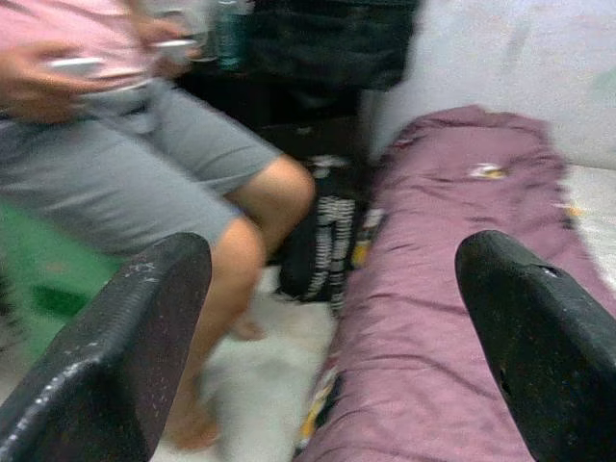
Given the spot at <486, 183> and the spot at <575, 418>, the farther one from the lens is the spot at <486, 183>.
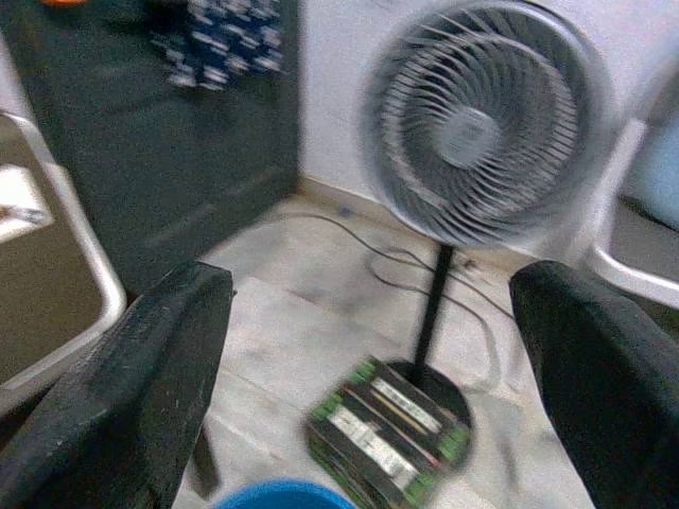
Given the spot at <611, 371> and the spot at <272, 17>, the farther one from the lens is the spot at <272, 17>.
